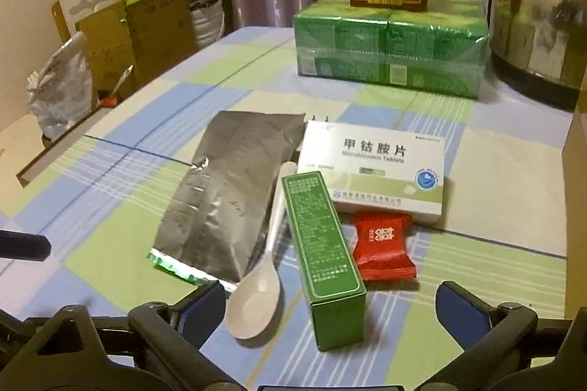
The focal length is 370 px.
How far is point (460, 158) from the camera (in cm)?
36.0
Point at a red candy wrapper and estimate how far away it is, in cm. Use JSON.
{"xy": [379, 253], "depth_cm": 25.3}
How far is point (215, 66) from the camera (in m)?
0.582
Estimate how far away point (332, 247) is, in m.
0.211
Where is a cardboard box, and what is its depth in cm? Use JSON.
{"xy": [335, 291], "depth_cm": 18.8}
